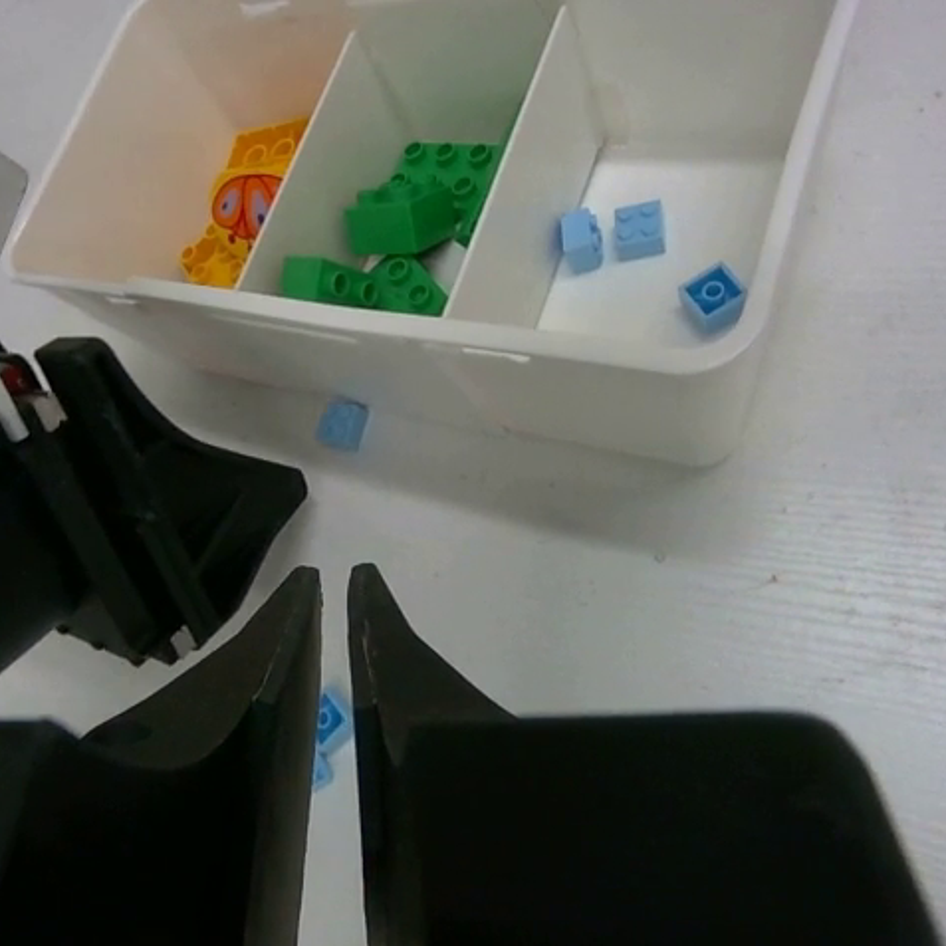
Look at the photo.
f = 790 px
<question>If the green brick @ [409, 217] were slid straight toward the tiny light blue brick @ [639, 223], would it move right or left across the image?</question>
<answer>right</answer>
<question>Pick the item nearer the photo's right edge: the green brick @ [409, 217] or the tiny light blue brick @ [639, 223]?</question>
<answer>the tiny light blue brick</answer>
